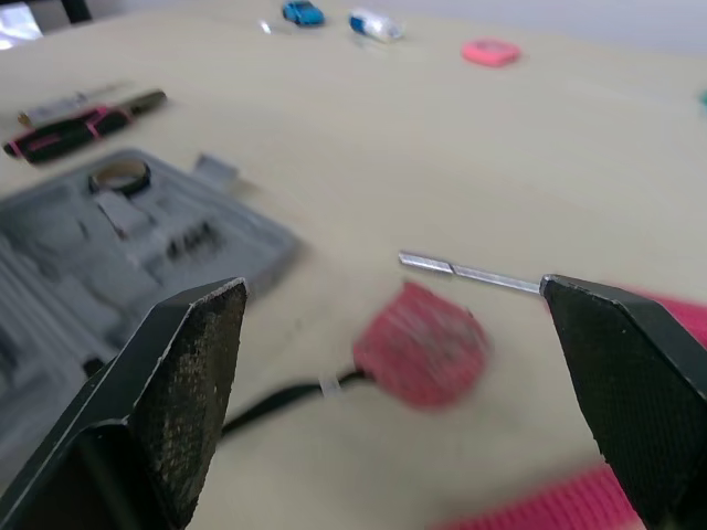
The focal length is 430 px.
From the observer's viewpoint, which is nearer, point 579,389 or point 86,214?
point 579,389

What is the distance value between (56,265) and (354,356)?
7.37 inches

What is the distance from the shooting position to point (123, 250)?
0.261 metres

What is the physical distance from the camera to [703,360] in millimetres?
62

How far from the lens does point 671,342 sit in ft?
0.214

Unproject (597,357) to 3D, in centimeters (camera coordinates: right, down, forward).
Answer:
(4.6, 1.7, 8.0)

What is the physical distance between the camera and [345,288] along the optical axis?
243mm

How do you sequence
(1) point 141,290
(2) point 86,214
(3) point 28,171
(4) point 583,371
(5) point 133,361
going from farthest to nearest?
(3) point 28,171 > (2) point 86,214 > (1) point 141,290 > (4) point 583,371 > (5) point 133,361

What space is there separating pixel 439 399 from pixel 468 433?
0.018 meters

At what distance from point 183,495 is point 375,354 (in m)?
0.142

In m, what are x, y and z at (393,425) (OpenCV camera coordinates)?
(0.018, 0.067, 0.184)

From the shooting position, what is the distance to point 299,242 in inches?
10.71

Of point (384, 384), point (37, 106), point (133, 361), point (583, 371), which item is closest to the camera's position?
point (133, 361)

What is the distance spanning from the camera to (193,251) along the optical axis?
0.847 feet

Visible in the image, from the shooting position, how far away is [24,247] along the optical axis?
0.885 ft

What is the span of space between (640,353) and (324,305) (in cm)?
17.8

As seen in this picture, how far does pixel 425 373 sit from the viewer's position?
7.59 inches

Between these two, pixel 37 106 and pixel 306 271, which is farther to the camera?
pixel 37 106

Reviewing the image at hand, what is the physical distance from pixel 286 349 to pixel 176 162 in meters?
0.222

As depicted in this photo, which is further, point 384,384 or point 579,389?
point 384,384

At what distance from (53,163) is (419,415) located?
368 mm

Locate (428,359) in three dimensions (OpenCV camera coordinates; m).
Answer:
(0.035, 0.041, 0.197)

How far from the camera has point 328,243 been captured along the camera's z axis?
0.891 ft
